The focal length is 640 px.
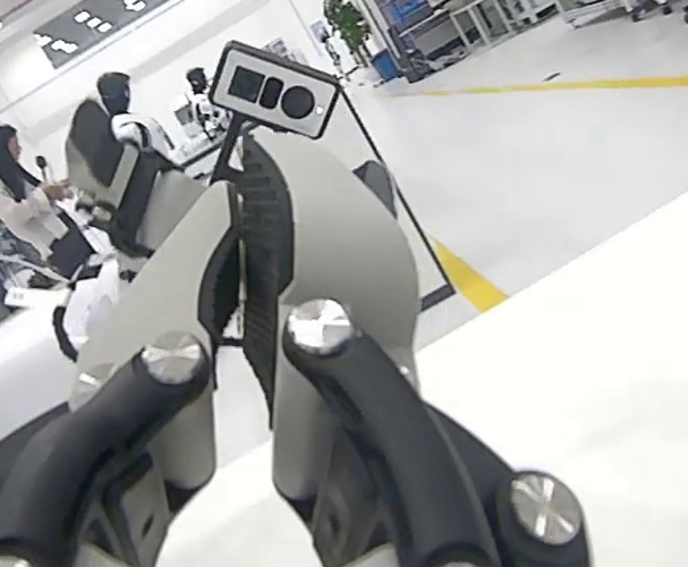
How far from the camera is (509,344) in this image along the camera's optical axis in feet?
1.86

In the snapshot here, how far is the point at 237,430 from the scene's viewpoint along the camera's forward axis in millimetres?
2252

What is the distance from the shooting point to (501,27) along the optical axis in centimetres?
653.7

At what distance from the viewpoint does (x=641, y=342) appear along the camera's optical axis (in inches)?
19.34

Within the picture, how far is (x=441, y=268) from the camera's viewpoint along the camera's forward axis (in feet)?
8.10

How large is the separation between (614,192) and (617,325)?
2.12 metres

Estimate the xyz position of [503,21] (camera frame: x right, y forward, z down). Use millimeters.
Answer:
(1680, 6439, -2657)

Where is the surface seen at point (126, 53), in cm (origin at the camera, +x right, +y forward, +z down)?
(-204.1, 566.8, -223.4)

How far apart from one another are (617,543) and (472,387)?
7.42 inches

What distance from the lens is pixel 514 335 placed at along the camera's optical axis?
0.58 meters

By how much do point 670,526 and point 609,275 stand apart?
0.26 metres

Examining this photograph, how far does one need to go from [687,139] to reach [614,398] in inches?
94.97

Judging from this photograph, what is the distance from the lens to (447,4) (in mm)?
6287

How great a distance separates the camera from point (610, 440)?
42.9cm

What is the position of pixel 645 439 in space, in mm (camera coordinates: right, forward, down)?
(174, 416, 88)

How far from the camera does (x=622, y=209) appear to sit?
2326 mm
